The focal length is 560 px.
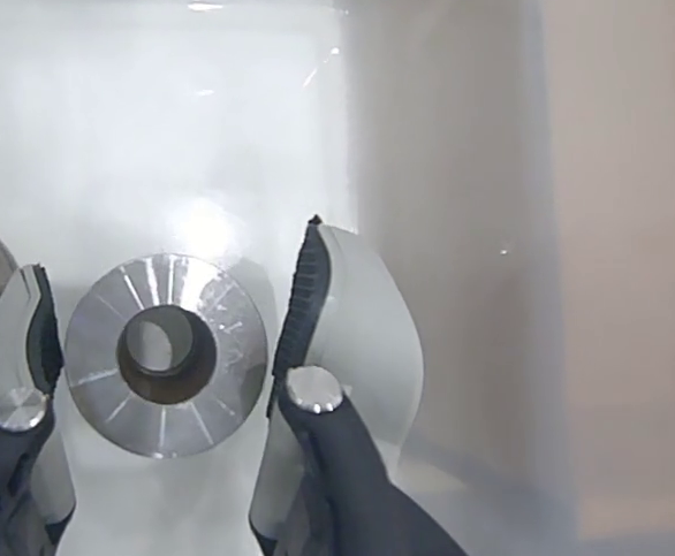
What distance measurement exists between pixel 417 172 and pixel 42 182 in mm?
99

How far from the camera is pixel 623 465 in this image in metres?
0.09

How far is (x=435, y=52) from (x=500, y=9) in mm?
23

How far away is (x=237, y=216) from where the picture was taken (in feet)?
0.50

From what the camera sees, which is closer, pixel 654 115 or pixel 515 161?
pixel 654 115

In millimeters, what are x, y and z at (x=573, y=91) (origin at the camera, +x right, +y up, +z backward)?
(36, 29, -96)

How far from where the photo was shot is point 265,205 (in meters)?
0.15

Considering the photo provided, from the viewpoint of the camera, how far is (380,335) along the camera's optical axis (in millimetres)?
104

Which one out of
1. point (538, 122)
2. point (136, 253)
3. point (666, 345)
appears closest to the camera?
point (666, 345)

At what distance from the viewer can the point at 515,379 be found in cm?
11.2

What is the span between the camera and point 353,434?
0.284 ft

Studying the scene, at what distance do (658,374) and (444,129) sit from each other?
7.0 centimetres

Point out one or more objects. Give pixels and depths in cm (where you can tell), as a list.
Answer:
- small silver bushing (164,353): 10.2 cm
- clear plastic bin (668,144)

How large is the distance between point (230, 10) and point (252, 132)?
0.04 meters

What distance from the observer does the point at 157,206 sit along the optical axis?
146mm

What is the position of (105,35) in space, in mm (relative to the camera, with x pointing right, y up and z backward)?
(-64, 69, -142)

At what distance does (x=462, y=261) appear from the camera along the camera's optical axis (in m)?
0.13

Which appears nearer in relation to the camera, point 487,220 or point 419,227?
point 487,220
